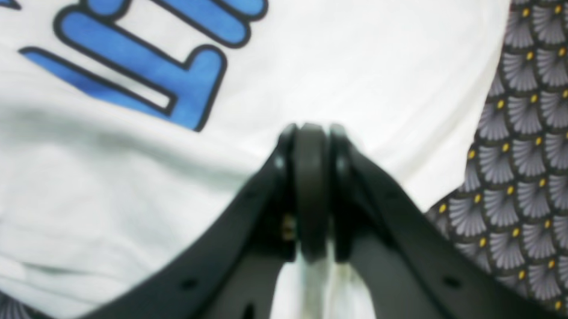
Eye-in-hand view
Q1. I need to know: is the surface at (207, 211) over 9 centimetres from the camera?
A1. yep

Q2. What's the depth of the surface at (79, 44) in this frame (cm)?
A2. roughly 16 centimetres

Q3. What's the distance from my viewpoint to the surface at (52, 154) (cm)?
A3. roughly 16 centimetres

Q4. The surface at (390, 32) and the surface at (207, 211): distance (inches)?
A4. roughly 5 inches

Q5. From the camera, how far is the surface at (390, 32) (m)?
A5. roughly 0.18 metres

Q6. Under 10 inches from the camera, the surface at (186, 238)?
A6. yep

